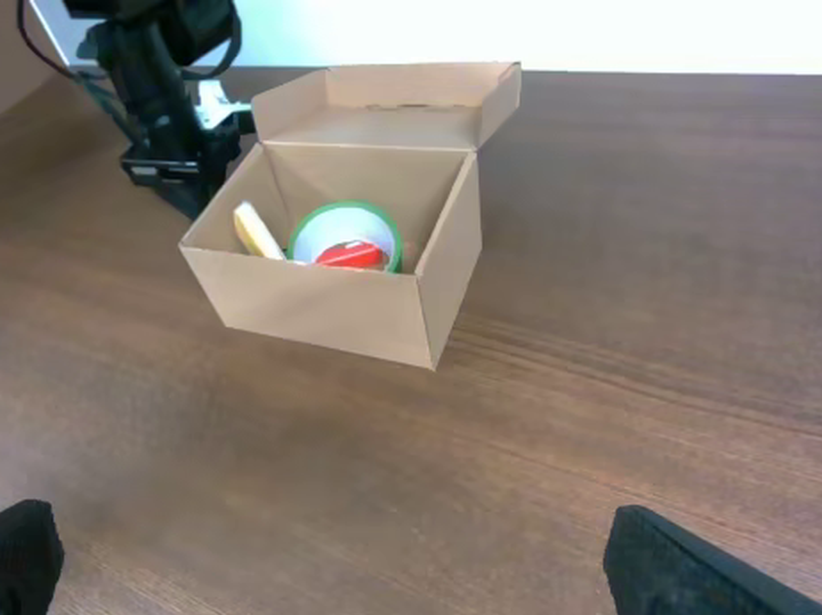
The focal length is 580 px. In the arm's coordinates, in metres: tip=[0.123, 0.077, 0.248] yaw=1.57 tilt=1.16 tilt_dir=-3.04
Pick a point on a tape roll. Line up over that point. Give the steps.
Tape roll: pixel (349, 221)
Where the gripper would land: below the picture
Error right in the picture ≈ -0.036 m
Error up in the picture ≈ 0.333 m
Picture right, in the arm's axes = (cos(yaw), sin(yaw)) = (cos(1.57), sin(1.57)) = (0.001, 1.000)
Picture up, in the arm's axes = (-sin(yaw), cos(yaw)) = (-1.000, 0.001)
Move = error right · picture right + error up · picture up = -0.036 · (0.001, 1.000) + 0.333 · (-1.000, 0.001) = (-0.333, -0.036) m
New position = tip + move = (0.123, 0.077) + (-0.333, -0.036) = (-0.210, 0.041) m
Length of the move = √((-0.333)² + (-0.036)²) = 0.335 m
Already lined up (within 0.02 m)? 0.335 ≥ 0.02, so no
